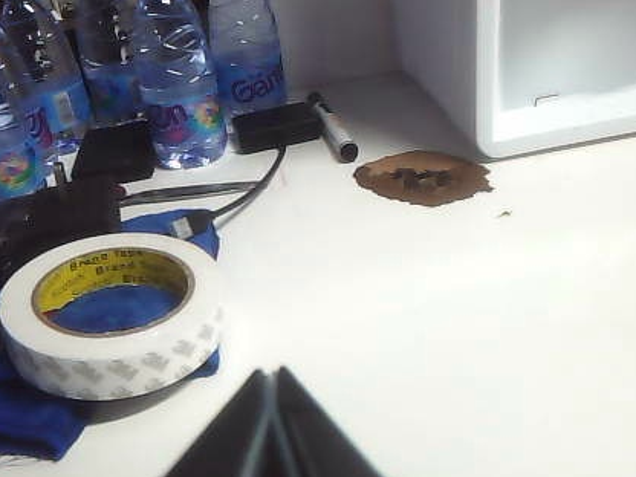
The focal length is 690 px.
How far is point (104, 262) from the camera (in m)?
0.41
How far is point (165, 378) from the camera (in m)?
0.34
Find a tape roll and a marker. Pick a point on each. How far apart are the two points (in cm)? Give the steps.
Tape roll: at (90, 366), depth ≈ 33.1 cm
Marker: at (338, 139), depth ≈ 58.0 cm
Offset across the image ≈ 19.8 cm
Depth offset = 58.0 - 33.1 = 24.9 cm
Distance = sqrt(offset across the image^2 + depth offset^2) = sqrt(19.8^2 + 24.9^2) = 31.8 cm
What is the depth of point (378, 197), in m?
0.51
